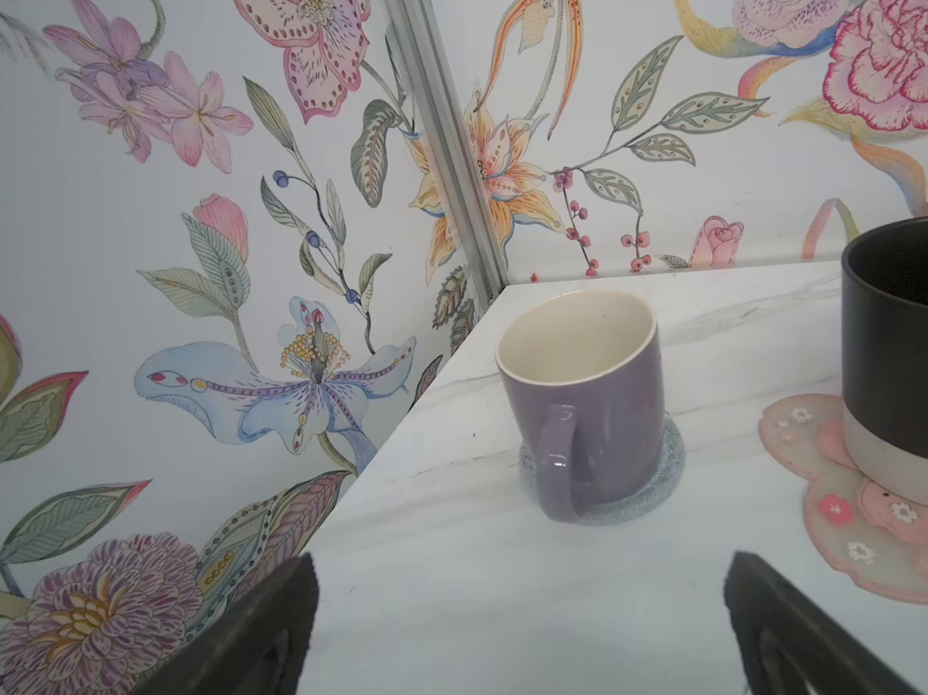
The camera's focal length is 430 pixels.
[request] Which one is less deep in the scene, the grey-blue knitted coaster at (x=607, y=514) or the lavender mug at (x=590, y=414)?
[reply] lavender mug
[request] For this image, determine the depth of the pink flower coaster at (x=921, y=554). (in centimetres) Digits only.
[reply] 18.4
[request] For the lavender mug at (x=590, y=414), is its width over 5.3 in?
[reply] No
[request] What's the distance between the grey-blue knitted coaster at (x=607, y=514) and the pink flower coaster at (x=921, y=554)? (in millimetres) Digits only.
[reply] 136
